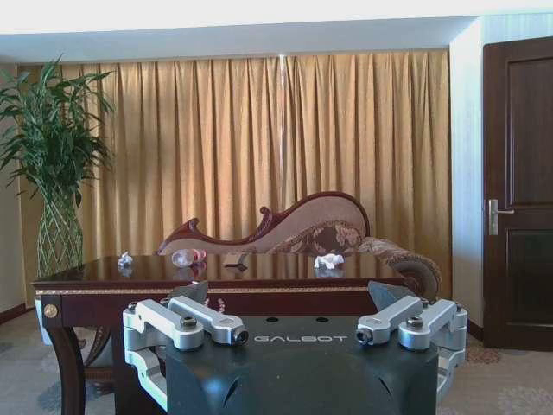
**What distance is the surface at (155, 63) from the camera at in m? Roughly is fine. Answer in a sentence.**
It's about 3.2 m away.

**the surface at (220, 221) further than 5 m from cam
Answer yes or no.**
No.

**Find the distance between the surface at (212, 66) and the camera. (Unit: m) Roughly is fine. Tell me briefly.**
Roughly 3.2 m from the viewpoint.

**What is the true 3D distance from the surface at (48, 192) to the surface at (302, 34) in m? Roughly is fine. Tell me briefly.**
2.3 m or so.

